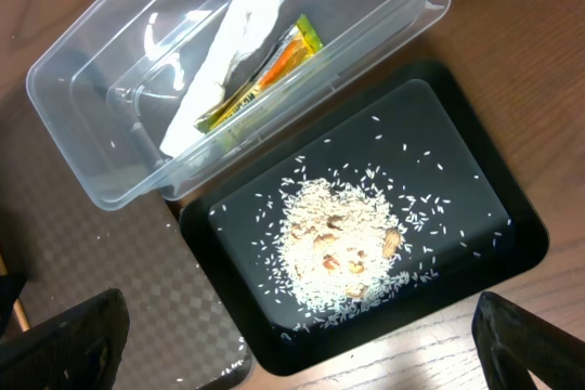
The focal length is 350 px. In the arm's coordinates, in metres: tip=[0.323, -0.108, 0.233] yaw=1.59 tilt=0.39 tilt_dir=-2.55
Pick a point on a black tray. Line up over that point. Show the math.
Black tray: at (413, 109)
Where the gripper would land: (354, 206)
Error right in the picture ~ 0.050 m
Error up in the picture ~ 0.086 m
Picture right, in the arm's axes = (cos(yaw), sin(yaw)) = (cos(1.59), sin(1.59)) = (-0.019, 1.000)
Picture up, in the arm's axes = (-sin(yaw), cos(yaw)) = (-1.000, -0.019)
Move = error right * picture right + error up * picture up = 0.050 * (-0.019, 1.000) + 0.086 * (-1.000, -0.019) = (-0.087, 0.048) m
Target = tip + move = (0.323, -0.108) + (-0.087, 0.048) = (0.236, -0.060) m
Distance to move = sqrt((-0.087)**2 + 0.048**2) = 0.099 m
Lined up already (within 0.02 m)? 0.099 >= 0.02, so no
